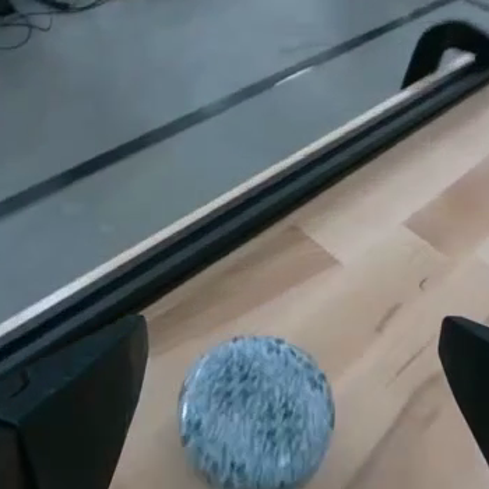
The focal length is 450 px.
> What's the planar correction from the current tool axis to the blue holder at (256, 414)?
Move the gripper 0.4in left and 2.3in down.
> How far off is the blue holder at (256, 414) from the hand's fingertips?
The gap is 2.9in.
